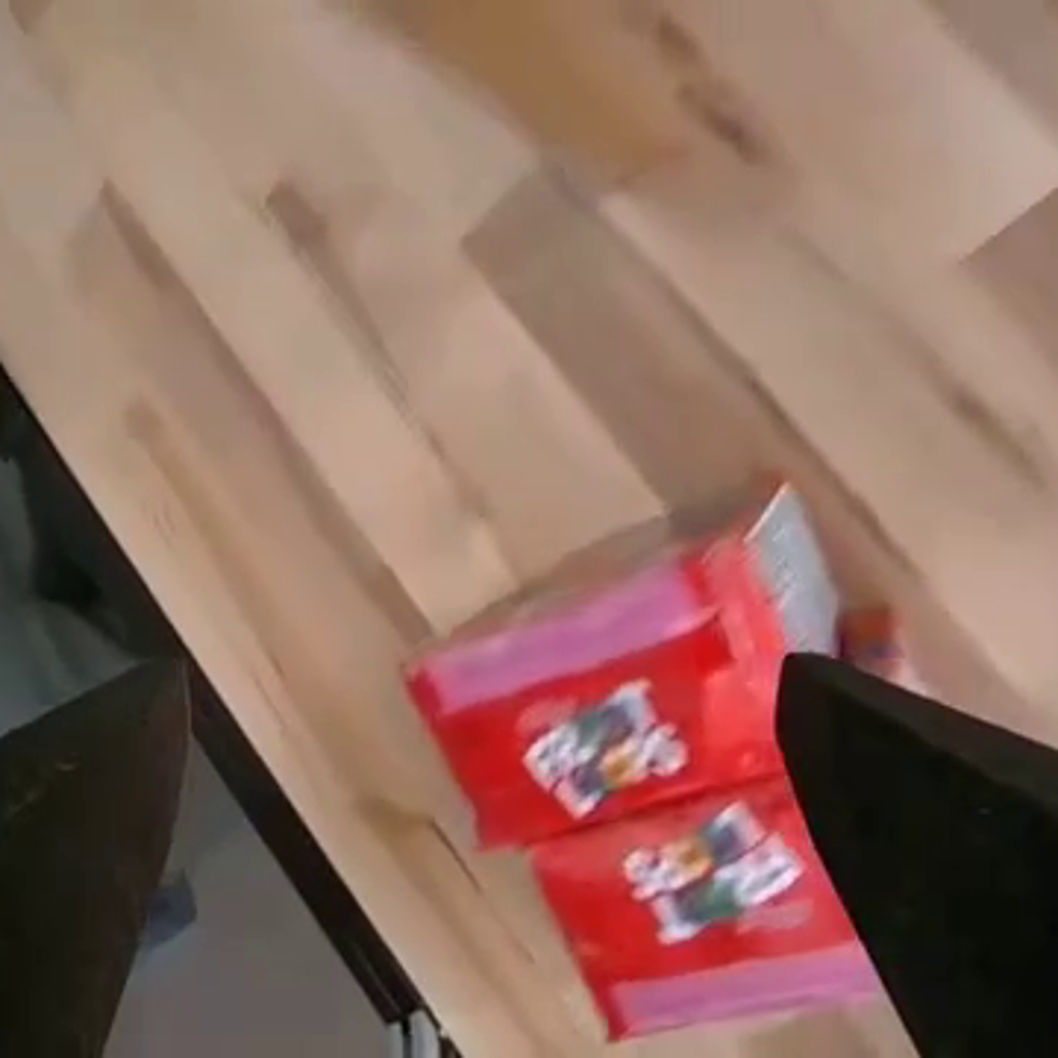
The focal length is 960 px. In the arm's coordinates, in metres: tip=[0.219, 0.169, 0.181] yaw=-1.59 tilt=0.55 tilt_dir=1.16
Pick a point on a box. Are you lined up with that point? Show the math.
Box: pixel (665, 747)
Spot straight below the gripper: (655, 583)
Offset right in the picture ≈ 0.004 m
Offset up in the picture ≈ -0.029 m
Picture right, in the arm's axes = (cos(yaw), sin(yaw)) = (cos(-1.59), sin(-1.59)) = (-0.019, -1.000)
Picture up, in the arm's axes = (-sin(yaw), cos(yaw)) = (1.000, -0.019)
Move = offset right × picture right + offset up × picture up = 0.004 × (-0.019, -1.000) + (-0.029) × (1.000, -0.019) = (-0.029, -0.003) m
Target = tip + move = (0.219, 0.169) + (-0.029, -0.003) = (0.190, 0.166) m
Length of the move = √((-0.029)² + (-0.003)²) = 0.029 m
Lined up (within 0.02 m)? 0.029 ≥ 0.02, so no
